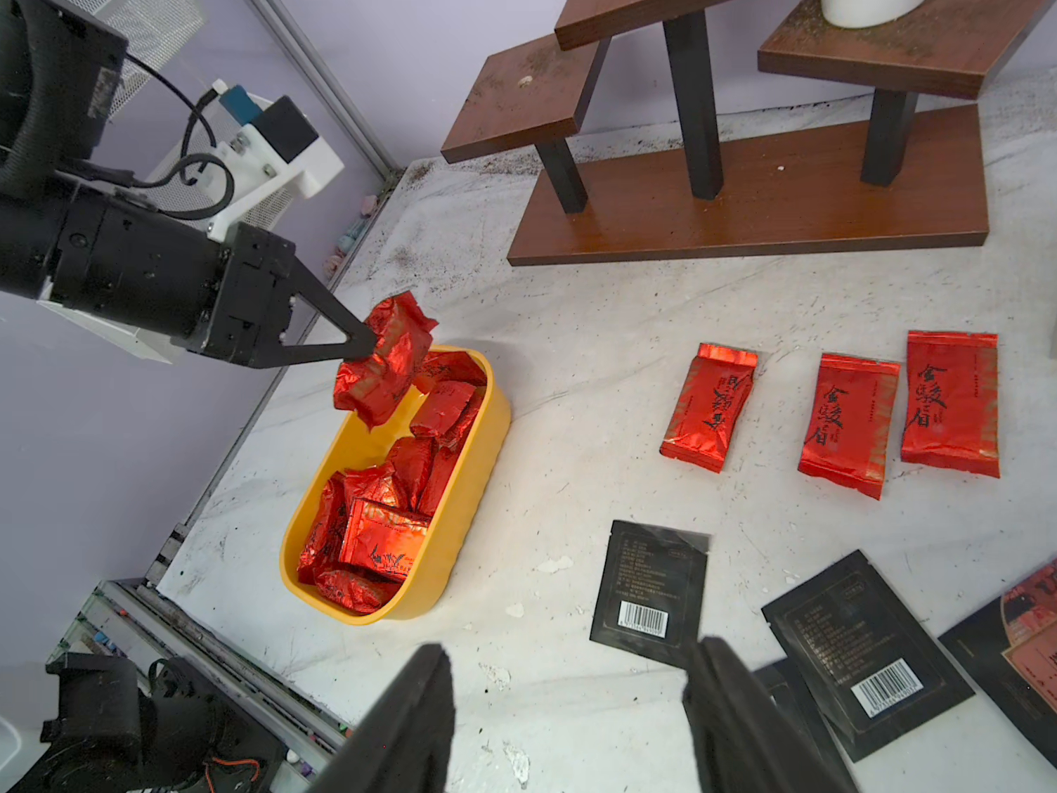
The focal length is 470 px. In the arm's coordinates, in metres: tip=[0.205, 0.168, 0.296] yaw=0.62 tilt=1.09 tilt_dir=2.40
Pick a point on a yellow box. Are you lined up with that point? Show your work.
Yellow box: at (445, 536)
Spot straight below the gripper: (724, 713)
Error right in the picture ≈ -0.205 m
Error up in the picture ≈ 0.118 m
Picture right, in the arm's axes = (cos(yaw), sin(yaw)) = (cos(0.62), sin(0.62)) = (0.814, 0.581)
Picture up, in the arm's axes = (-sin(yaw), cos(yaw)) = (-0.581, 0.814)
Move = error right × picture right + error up × picture up = -0.205 × (0.814, 0.581) + 0.118 × (-0.581, 0.814) = (-0.235, -0.023) m
New position = tip + move = (0.205, 0.168) + (-0.235, -0.023) = (-0.030, 0.145) m
Distance to move = √((-0.235)² + (-0.023)²) = 0.236 m
Lined up (within 0.02 m)? 0.236 ≥ 0.02, so no
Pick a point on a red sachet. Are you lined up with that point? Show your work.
Red sachet: at (951, 360)
Spot straight below the gripper: (724, 713)
Error right in the picture ≈ 0.200 m
Error up in the picture ≈ 0.206 m
Picture right, in the arm's axes = (cos(yaw), sin(yaw)) = (cos(0.62), sin(0.62)) = (0.814, 0.581)
Picture up, in the arm's axes = (-sin(yaw), cos(yaw)) = (-0.581, 0.814)
Move = error right × picture right + error up × picture up = 0.200 × (0.814, 0.581) + 0.206 × (-0.581, 0.814) = (0.043, 0.284) m
New position = tip + move = (0.205, 0.168) + (0.043, 0.284) = (0.248, 0.452) m
Distance to move = √(0.043² + 0.284²) = 0.287 m
Lined up (within 0.02 m)? 0.287 ≥ 0.02, so no
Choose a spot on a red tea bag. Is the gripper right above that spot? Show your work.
Red tea bag: at (717, 386)
Spot straight below the gripper: (724, 713)
Error right in the picture ≈ 0.034 m
Error up in the picture ≈ 0.221 m
Picture right, in the arm's axes = (cos(yaw), sin(yaw)) = (cos(0.62), sin(0.62)) = (0.814, 0.581)
Picture up, in the arm's axes = (-sin(yaw), cos(yaw)) = (-0.581, 0.814)
Move = error right × picture right + error up × picture up = 0.034 × (0.814, 0.581) + 0.221 × (-0.581, 0.814) = (-0.101, 0.200) m
New position = tip + move = (0.205, 0.168) + (-0.101, 0.200) = (0.104, 0.368) m
Distance to move = √((-0.101)² + 0.200²) = 0.224 m
Lined up (within 0.02 m)? 0.224 ≥ 0.02, so no
